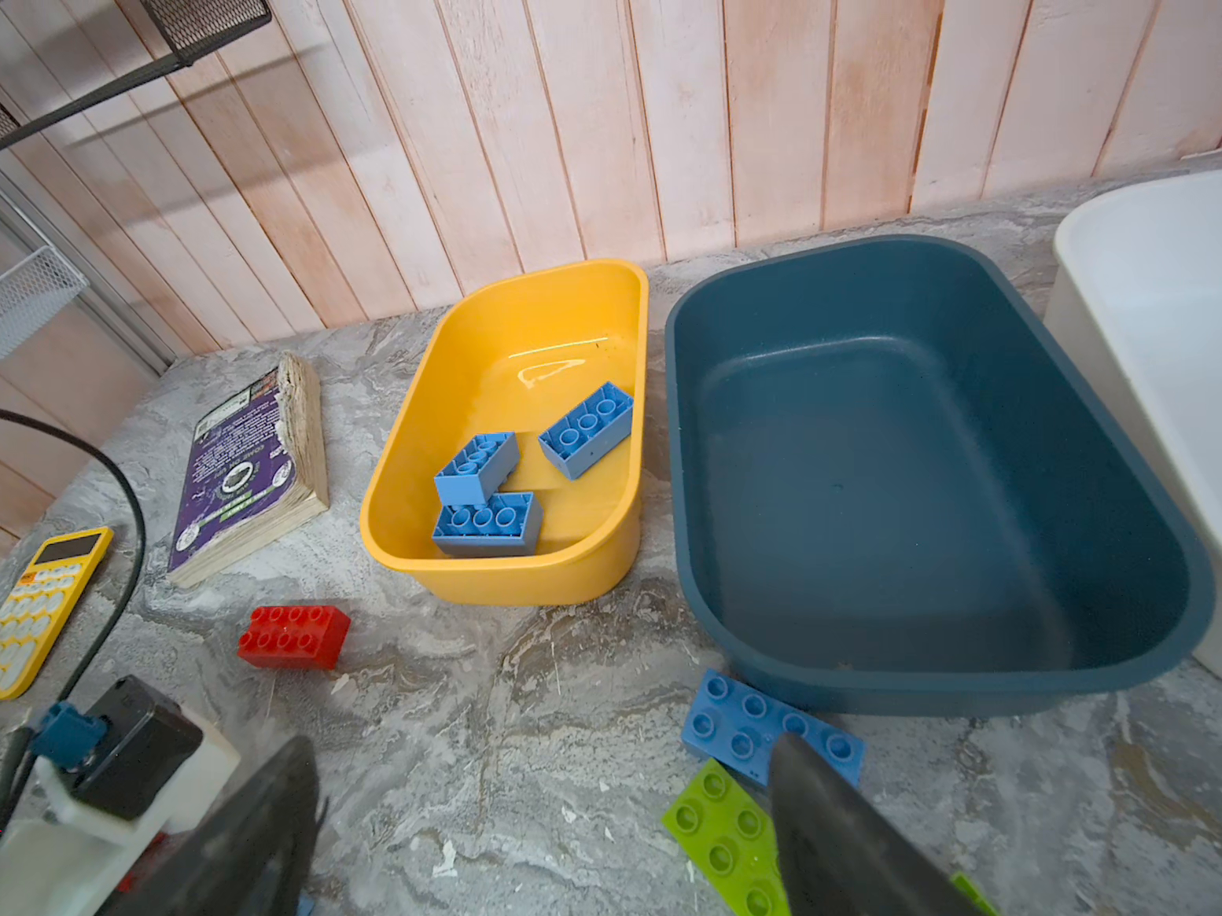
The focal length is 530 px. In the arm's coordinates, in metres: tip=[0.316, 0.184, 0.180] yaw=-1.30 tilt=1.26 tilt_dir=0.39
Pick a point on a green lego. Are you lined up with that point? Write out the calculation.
Green lego: pixel (715, 820)
Going straight down, the gripper lands at: (678, 893)
Gap right in the picture ≈ 0.021 m
Gap up in the picture ≈ 0.018 m
Picture right, in the arm's axes = (cos(yaw), sin(yaw)) = (cos(-1.30), sin(-1.30)) = (0.267, -0.964)
Picture up, in the arm's axes = (-sin(yaw), cos(yaw)) = (0.964, 0.267)
Move = gap right · picture right + gap up · picture up = 0.021 · (0.267, -0.964) + 0.018 · (0.964, 0.267) = (0.023, -0.015) m
New position = tip + move = (0.316, 0.184) + (0.023, -0.015) = (0.339, 0.169) m
Distance to move = √(0.023² + (-0.015)²) = 0.027 m
Lined up (within 0.02 m)? 0.027 ≥ 0.02, so no
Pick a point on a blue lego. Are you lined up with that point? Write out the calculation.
Blue lego: pixel (475, 473)
Going straight down, the gripper lands at: (678, 893)
Gap right in the picture ≈ -0.081 m
Gap up in the picture ≈ 0.194 m
Picture right, in the arm's axes = (cos(yaw), sin(yaw)) = (cos(-1.30), sin(-1.30)) = (0.267, -0.964)
Picture up, in the arm's axes = (-sin(yaw), cos(yaw)) = (0.964, 0.267)
Move = gap right · picture right + gap up · picture up = -0.081 · (0.267, -0.964) + 0.194 · (0.964, 0.267) = (0.165, 0.130) m
New position = tip + move = (0.316, 0.184) + (0.165, 0.130) = (0.481, 0.314) m
Distance to move = √(0.165² + 0.130²) = 0.210 m
Lined up (within 0.02 m)? 0.210 ≥ 0.02, so no
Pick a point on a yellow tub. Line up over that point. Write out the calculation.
Yellow tub: pixel (542, 336)
Going straight down, the gripper lands at: (678, 893)
Gap right in the picture ≈ -0.042 m
Gap up in the picture ≈ 0.347 m
Picture right, in the arm's axes = (cos(yaw), sin(yaw)) = (cos(-1.30), sin(-1.30)) = (0.267, -0.964)
Picture up, in the arm's axes = (-sin(yaw), cos(yaw)) = (0.964, 0.267)
Move = gap right · picture right + gap up · picture up = -0.042 · (0.267, -0.964) + 0.347 · (0.964, 0.267) = (0.323, 0.133) m
New position = tip + move = (0.316, 0.184) + (0.323, 0.133) = (0.639, 0.317) m
Distance to move = √(0.323² + 0.133²) = 0.349 m
Lined up before the move (within 0.02 m)? 0.349 ≥ 0.02, so no
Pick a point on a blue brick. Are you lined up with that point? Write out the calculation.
Blue brick: pixel (495, 528)
Going straight down, the gripper lands at: (678, 893)
Gap right in the picture ≈ -0.073 m
Gap up in the picture ≈ 0.164 m
Picture right, in the arm's axes = (cos(yaw), sin(yaw)) = (cos(-1.30), sin(-1.30)) = (0.267, -0.964)
Picture up, in the arm's axes = (-sin(yaw), cos(yaw)) = (0.964, 0.267)
Move = gap right · picture right + gap up · picture up = -0.073 · (0.267, -0.964) + 0.164 · (0.964, 0.267) = (0.139, 0.114) m
New position = tip + move = (0.316, 0.184) + (0.139, 0.114) = (0.455, 0.298) m
Distance to move = √(0.139² + 0.114²) = 0.180 m
Lined up (within 0.02 m)? 0.180 ≥ 0.02, so no
